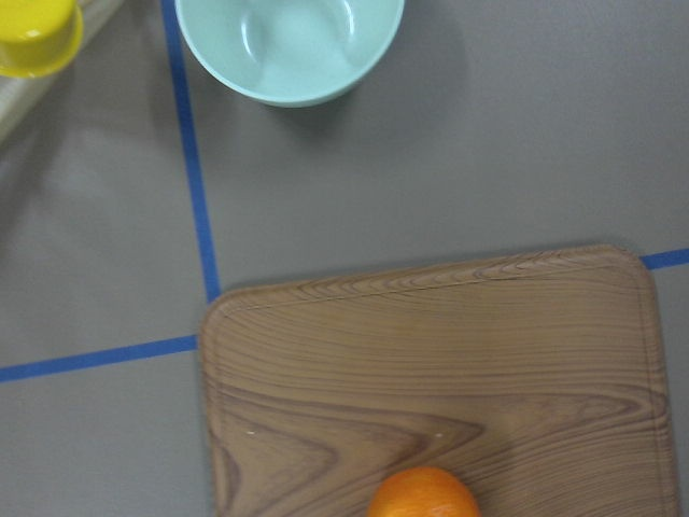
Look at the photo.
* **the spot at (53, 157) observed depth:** 351 millimetres.
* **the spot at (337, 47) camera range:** 341 millimetres.
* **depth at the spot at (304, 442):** 332 millimetres.
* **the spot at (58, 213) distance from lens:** 350 millimetres.
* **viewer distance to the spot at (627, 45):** 344 millimetres.
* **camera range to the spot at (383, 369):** 333 millimetres.
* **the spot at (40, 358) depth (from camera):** 346 millimetres.
